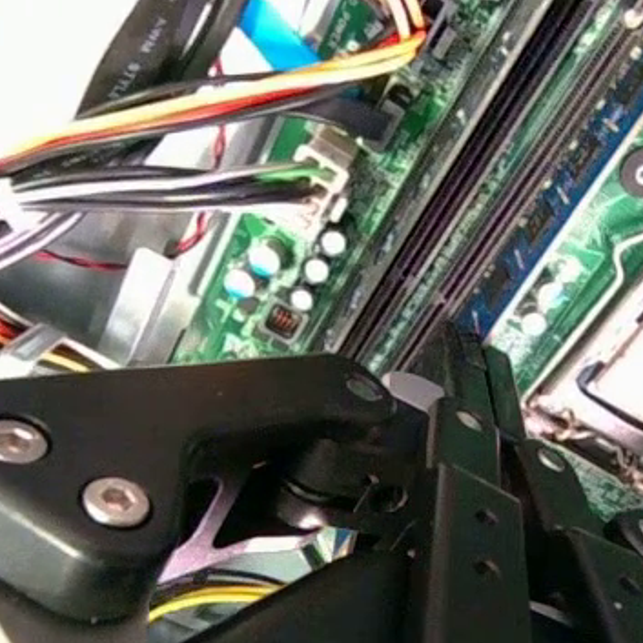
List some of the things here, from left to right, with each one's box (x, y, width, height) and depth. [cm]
yellow cable: [9, 35, 414, 123], 13.2 cm
yellow cable: [148, 585, 131, 38], 21.2 cm

